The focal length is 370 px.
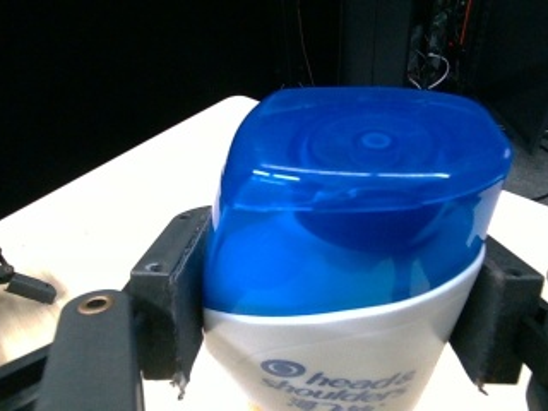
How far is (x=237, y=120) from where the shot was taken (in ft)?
1.896

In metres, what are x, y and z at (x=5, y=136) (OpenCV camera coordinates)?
(-0.625, -0.162, 0.873)

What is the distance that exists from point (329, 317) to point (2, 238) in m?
0.509

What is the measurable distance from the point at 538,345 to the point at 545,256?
0.335 metres

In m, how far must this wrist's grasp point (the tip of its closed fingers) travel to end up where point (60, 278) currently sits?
0.371

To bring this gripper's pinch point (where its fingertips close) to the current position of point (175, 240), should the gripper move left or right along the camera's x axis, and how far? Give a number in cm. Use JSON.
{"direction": "left", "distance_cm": 3.2}

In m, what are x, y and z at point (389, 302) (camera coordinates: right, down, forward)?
(0.020, 0.017, 0.064)

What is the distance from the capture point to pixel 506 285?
6.7 centimetres

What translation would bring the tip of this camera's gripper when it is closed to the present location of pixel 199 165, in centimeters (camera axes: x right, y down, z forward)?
(-11.1, -6.1, 39.3)

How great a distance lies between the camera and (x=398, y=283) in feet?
0.206

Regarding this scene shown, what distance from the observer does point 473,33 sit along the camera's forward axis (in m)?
1.475

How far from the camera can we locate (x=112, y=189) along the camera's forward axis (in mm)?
494

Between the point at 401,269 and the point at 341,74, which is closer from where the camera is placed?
the point at 401,269

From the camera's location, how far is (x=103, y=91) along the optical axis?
0.979 meters

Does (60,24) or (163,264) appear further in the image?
(60,24)

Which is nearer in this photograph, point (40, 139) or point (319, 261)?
point (319, 261)

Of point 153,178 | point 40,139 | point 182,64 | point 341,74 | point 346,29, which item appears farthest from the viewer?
point 341,74

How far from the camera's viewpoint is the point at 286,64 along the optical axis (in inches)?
53.26

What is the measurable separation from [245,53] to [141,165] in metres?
0.845

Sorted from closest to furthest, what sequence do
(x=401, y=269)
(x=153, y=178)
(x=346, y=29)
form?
(x=401, y=269)
(x=153, y=178)
(x=346, y=29)

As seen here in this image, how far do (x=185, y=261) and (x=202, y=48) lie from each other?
1172mm

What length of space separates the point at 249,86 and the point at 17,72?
2.255 ft

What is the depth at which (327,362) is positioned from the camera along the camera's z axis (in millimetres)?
71

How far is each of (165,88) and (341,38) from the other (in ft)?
2.045

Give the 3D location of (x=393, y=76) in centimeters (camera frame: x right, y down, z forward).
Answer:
(40.1, -43.5, 124.3)

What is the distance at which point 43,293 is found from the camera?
352 mm

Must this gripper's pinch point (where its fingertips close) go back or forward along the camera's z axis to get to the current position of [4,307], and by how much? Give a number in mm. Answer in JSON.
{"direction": "forward", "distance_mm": 260}
